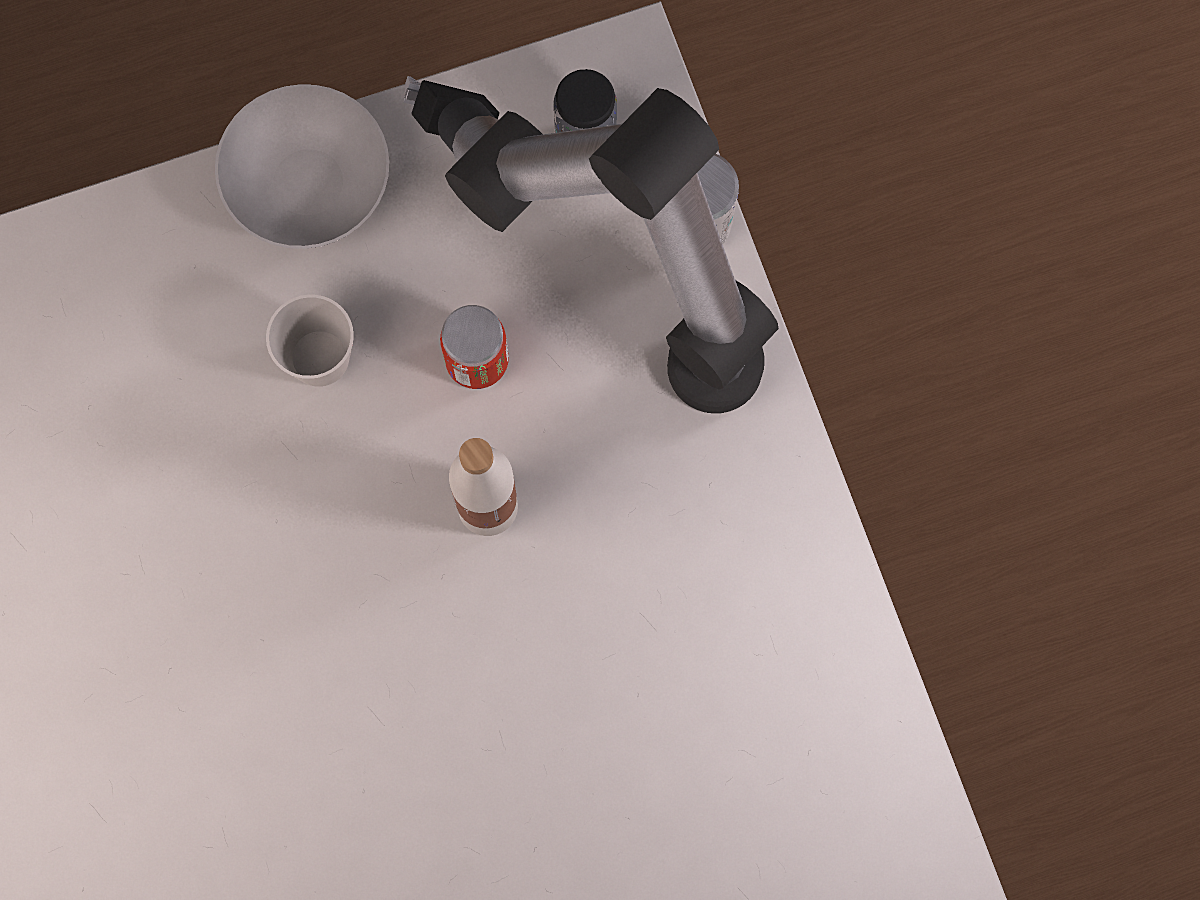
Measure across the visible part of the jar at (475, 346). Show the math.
True span: about 6.2 cm
Endpoints: (443, 353), (506, 340)
Apparent span = sqrt((506 - 443)^2 + (353 - 340)^2) = 64 px
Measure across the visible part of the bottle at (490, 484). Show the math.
True span: about 5.7 cm
Endpoints: (453, 494), (513, 479)
Apparent span = sqrt((513 - 453)^2 + (494 - 479)^2) = 62 px
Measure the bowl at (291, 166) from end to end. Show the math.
True span: about 17.5 cm
Endpoints: (215, 166), (388, 166)
Apparent span = 388 - 215 = 173 px
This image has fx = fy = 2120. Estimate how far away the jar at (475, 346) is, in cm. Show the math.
Distance from the camera = focal length * true span / apparent span = 2120 * 6.2 / 64 = 205.4 cm
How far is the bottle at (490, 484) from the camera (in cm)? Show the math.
Distance from the camera = focal length * true span / apparent span = 2120 * 5.7 / 62 = 194.9 cm
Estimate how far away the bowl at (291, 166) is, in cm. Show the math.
Distance from the camera = focal length * true span / apparent span = 2120 * 17.5 / 173 = 214.5 cm
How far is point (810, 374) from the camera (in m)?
2.968
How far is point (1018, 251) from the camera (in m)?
3.011
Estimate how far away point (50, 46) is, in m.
3.076
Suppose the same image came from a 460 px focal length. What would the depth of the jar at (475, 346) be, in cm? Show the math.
Distance from the camera = focal length * true span / apparent span = 460 * 6.2 / 64 = 44.6 cm
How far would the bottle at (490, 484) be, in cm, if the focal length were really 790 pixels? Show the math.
Distance from the camera = focal length * true span / apparent span = 790 * 5.7 / 62 = 72.6 cm
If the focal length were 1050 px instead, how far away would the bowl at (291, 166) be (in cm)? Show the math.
Distance from the camera = focal length * true span / apparent span = 1050 * 17.5 / 173 = 106.2 cm
